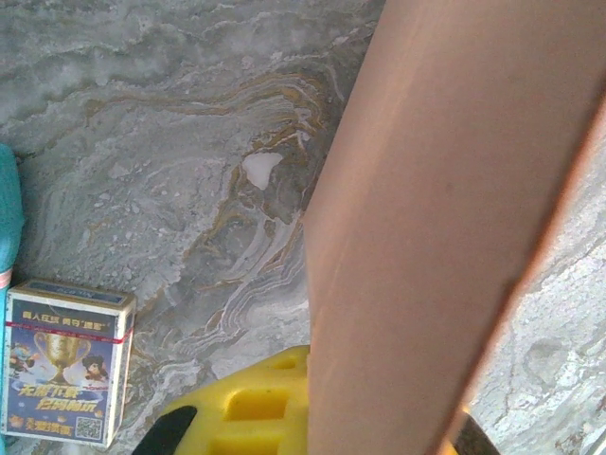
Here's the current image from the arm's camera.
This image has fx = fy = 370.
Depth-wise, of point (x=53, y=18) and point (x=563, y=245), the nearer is point (x=53, y=18).
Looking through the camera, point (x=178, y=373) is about 22.6 centimeters away.
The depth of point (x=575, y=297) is 23.1 centimeters.
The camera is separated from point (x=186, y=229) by 20.7 centimeters.
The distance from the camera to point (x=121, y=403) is 22.0 centimeters.
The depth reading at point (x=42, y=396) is 20.4 centimeters.
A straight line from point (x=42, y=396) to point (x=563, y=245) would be 31.4 centimeters long.
